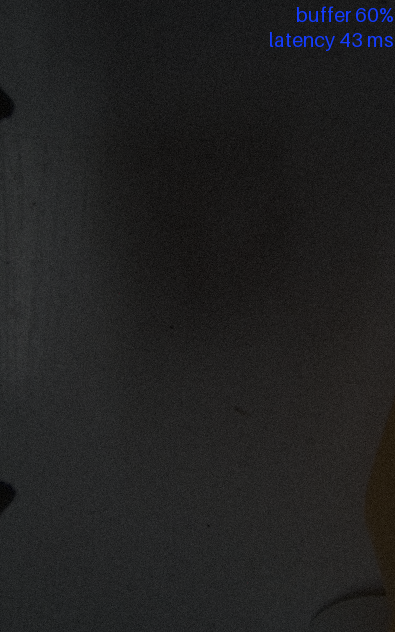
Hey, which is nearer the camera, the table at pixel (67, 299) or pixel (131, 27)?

Pixel (131, 27)

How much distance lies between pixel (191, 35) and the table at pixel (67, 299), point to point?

Approx. 10.8 cm

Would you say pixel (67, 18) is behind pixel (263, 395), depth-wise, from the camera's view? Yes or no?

No

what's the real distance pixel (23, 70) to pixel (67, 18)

Approx. 2.3 cm

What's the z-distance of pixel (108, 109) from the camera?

Approx. 12.9 cm

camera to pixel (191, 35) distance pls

Approx. 12.0 cm

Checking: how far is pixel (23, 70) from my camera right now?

Approx. 12.7 cm

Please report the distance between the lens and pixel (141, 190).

Approx. 13.8 cm

